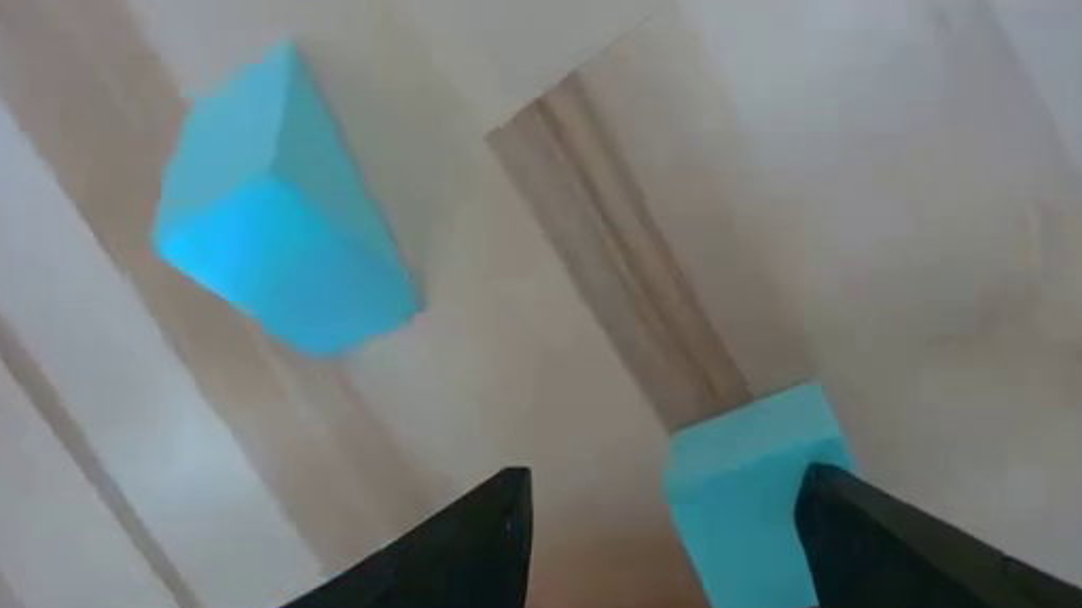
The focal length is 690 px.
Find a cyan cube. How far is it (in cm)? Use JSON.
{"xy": [269, 225], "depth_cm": 11.1}
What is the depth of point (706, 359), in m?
0.13
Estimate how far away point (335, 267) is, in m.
0.12
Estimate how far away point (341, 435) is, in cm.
14.6
